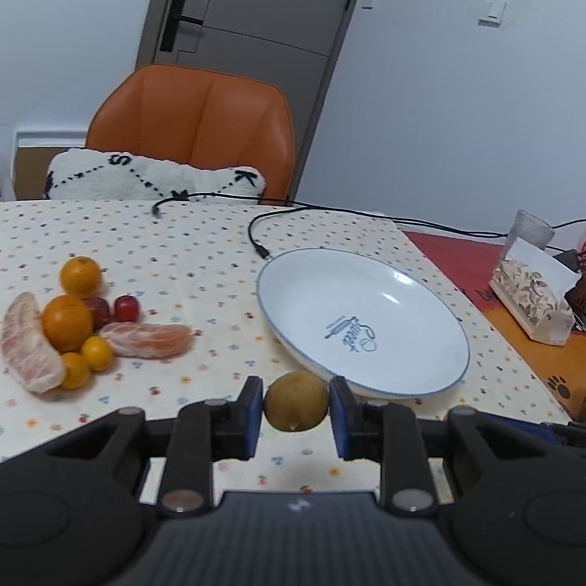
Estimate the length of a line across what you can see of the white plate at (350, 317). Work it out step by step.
True size ≈ 19.7 cm
Edges: (257, 280), (466, 368)
Apparent size = sqrt((466 - 257)^2 + (368 - 280)^2) = 227 px
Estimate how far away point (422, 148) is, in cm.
120.1
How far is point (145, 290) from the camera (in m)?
0.342
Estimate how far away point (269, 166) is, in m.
0.807
